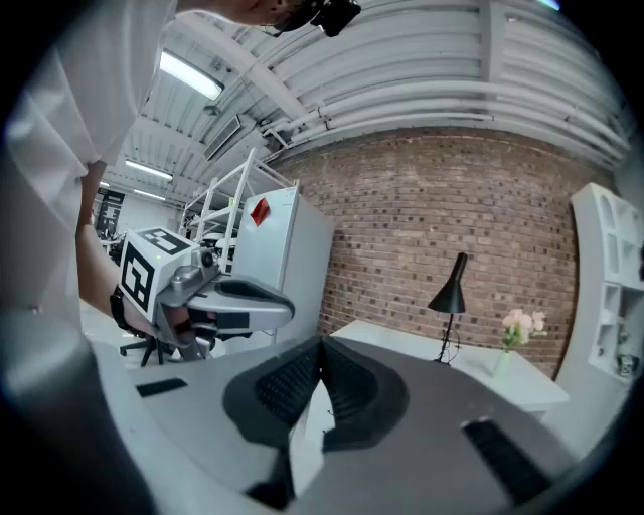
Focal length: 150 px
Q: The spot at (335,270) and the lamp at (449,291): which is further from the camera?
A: spot at (335,270)
